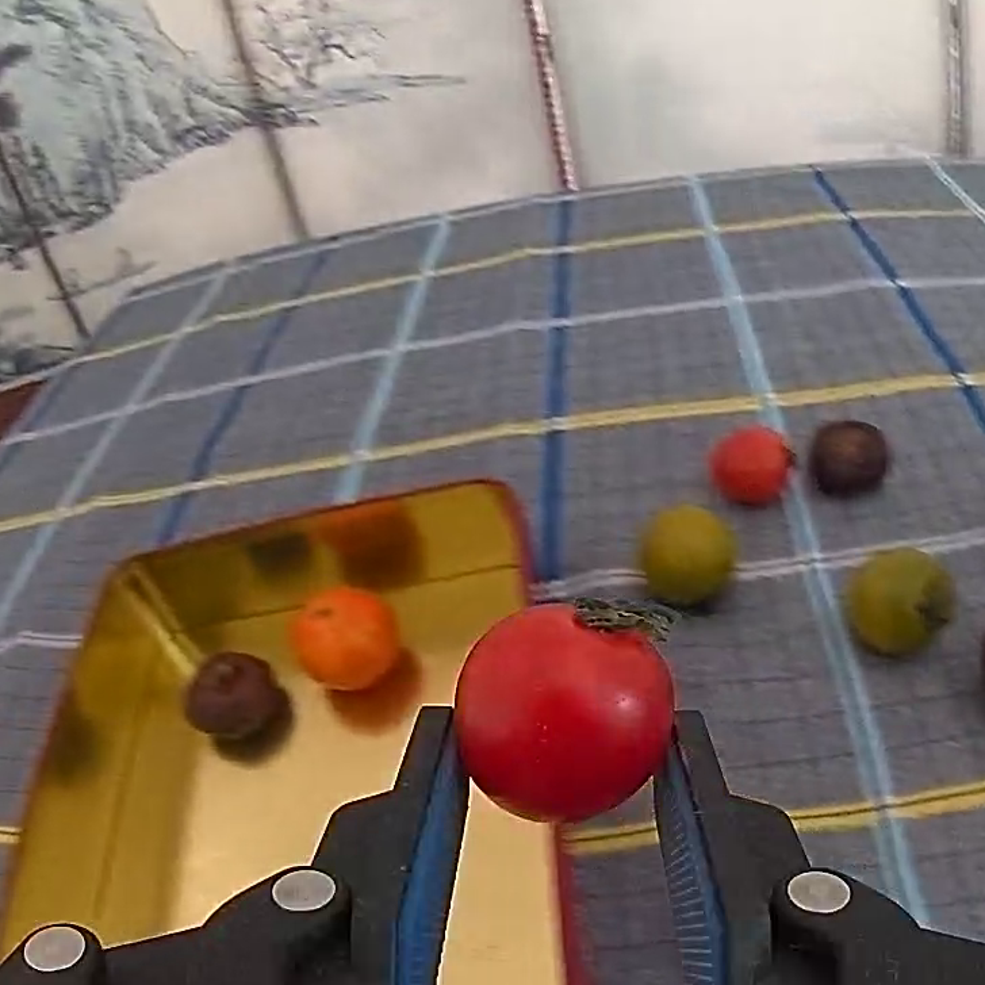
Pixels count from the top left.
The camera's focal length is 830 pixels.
Scanning the image left to right, which of the dark brown wrinkled fruit seen at [232, 696] or the red tomato seen at [563, 708] would the arm reach last?
the red tomato

With one ping from a sonar on the camera, would it pick up the echo off the orange seen at [345, 635] after the one off the red tomato seen at [563, 708]?
yes

If the camera may only move in a straight line, which of the red tomato seen at [563, 708] or the orange seen at [345, 635] is the shorter trip to bump?
the red tomato

Which direction word would guide someone correctly about where the dark brown wrinkled fruit seen at [232, 696] is relative to the red tomato seen at [563, 708], left or right?
left

